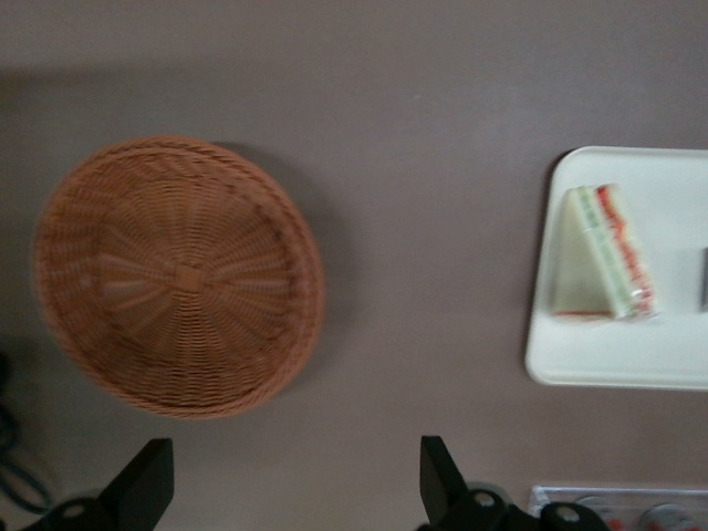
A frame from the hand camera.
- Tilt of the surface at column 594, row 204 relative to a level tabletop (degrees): 44
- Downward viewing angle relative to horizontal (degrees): 78
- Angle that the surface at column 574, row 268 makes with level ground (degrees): 1
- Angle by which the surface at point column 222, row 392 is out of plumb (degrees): 43
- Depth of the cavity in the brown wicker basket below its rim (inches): 1.7
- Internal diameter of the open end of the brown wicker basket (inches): 10.8
